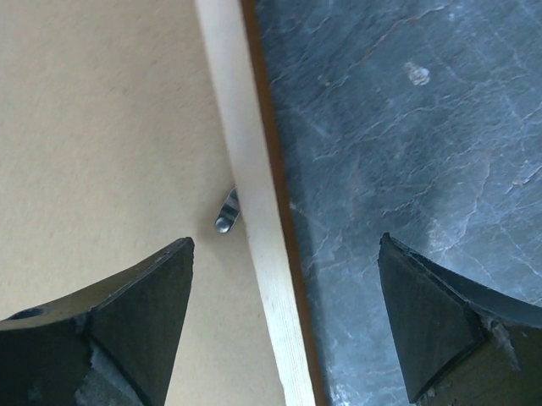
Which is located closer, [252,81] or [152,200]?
[252,81]

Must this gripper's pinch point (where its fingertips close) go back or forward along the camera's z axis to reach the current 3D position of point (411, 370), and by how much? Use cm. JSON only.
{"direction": "back", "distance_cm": 4.2}

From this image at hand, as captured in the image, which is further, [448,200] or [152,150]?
[152,150]

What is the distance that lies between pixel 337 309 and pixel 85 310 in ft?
0.393

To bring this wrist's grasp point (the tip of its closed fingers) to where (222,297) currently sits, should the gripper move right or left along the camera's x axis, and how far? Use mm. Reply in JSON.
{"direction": "left", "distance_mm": 30}

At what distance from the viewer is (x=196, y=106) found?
15.3 cm

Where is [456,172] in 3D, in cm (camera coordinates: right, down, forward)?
(7.2, -1.2, 13.9)

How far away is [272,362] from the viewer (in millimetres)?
189

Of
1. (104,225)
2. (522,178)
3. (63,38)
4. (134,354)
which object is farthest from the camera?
(104,225)

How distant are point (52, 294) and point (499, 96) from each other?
23.4 cm

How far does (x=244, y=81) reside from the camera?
0.461ft

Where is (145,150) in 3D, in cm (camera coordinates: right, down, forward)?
(-5.5, -2.3, 16.4)

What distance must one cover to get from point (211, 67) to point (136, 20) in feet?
0.115

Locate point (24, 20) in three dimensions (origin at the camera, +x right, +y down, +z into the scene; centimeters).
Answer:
(-10.2, -7.6, 15.6)

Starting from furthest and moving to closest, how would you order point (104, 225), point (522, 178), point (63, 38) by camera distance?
point (104, 225) → point (63, 38) → point (522, 178)

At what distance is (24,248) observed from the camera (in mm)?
198

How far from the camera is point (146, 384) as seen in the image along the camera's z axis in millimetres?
101

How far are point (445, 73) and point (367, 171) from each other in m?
0.045

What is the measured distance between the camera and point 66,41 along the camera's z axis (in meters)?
0.155

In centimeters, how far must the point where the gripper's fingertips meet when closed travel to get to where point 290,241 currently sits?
1.2

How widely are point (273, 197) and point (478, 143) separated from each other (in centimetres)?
8.2

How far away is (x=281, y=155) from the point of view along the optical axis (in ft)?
0.499

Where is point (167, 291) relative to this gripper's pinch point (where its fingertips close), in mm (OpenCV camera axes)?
(-39, 11, -33)

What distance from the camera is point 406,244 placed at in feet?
0.501

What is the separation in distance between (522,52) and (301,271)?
12.1 centimetres

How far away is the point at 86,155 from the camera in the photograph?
0.171 metres
